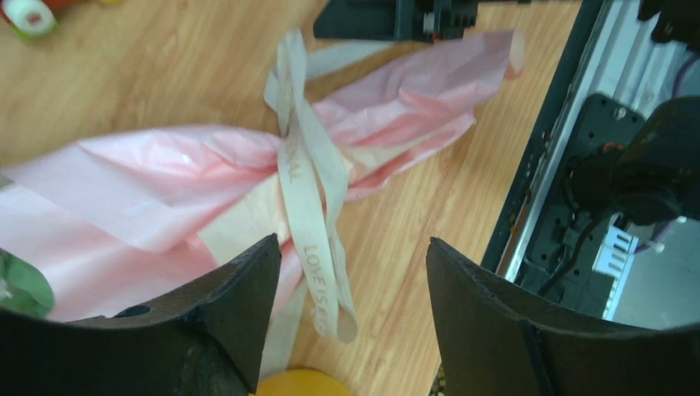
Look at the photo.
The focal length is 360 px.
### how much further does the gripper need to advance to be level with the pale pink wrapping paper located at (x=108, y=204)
0.069 metres

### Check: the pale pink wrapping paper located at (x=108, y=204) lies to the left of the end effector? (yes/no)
Yes

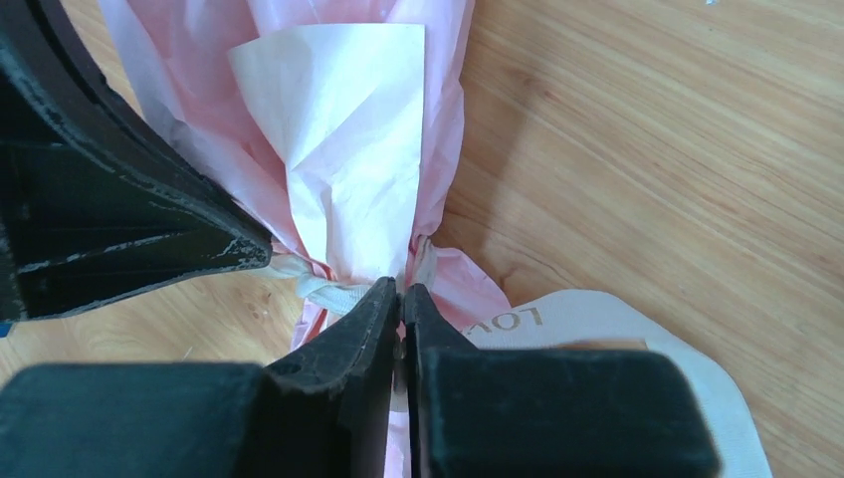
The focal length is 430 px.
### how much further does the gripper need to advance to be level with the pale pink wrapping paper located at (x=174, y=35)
0.081 metres

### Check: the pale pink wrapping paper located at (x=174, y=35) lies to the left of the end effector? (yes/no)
Yes

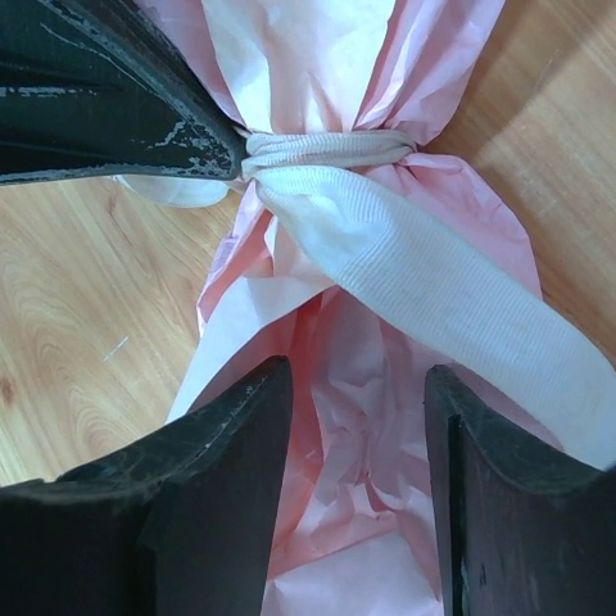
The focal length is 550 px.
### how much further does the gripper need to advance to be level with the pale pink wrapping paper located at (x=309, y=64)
0.050 metres

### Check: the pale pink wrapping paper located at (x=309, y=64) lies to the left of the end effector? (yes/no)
Yes

